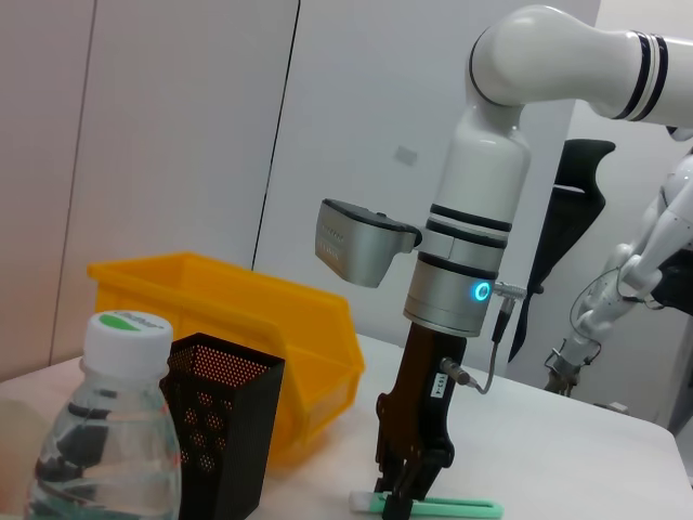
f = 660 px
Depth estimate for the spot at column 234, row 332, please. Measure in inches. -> 20.2 inches
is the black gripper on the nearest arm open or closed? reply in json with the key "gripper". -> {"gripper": "closed"}
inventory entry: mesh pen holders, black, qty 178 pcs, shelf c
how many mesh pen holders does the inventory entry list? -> the entry lists 178 pcs of mesh pen holders.
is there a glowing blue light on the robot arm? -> yes, there's a blue light glowing near its wrist.
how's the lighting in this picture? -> bright and fairly even
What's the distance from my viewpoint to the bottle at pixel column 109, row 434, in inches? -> 9.6 inches
